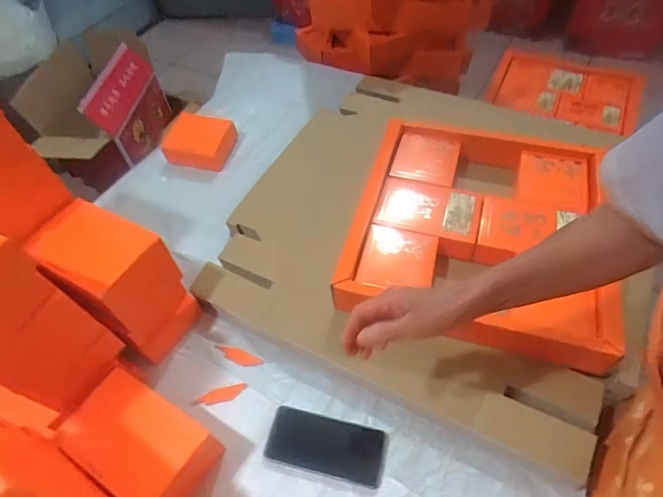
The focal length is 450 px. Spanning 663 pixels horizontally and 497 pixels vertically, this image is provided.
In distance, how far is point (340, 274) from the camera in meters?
0.670

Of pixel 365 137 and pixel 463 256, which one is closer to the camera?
pixel 463 256

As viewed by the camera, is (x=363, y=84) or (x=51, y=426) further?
(x=363, y=84)

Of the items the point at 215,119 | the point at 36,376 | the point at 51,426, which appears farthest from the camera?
the point at 215,119

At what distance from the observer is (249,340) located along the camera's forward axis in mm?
743

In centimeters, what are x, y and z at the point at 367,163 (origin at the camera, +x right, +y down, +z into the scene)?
(9.2, -21.4, 113.9)

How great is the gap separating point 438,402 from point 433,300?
266 mm

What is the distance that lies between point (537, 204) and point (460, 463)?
1.407 ft

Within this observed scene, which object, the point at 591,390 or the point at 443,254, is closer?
the point at 591,390

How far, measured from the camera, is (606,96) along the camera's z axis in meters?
1.347

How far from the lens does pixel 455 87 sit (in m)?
1.504

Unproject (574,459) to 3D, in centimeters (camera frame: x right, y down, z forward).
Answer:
(31.8, 27.6, 59.2)

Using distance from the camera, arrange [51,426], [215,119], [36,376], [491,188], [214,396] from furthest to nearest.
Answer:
[215,119] > [491,188] > [214,396] > [51,426] > [36,376]

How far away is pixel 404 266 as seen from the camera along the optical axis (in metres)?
0.714

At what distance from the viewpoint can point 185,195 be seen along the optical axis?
1.057 metres

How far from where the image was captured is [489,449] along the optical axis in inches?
24.39

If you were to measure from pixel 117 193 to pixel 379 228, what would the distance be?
635 mm

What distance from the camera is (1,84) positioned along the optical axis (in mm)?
1607

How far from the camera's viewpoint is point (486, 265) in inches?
29.69

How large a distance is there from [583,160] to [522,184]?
0.114 meters

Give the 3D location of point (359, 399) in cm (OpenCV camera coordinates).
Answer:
(4.2, 22.7, 67.8)

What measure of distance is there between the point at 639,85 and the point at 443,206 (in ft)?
3.482

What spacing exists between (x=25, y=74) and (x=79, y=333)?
1.434 m
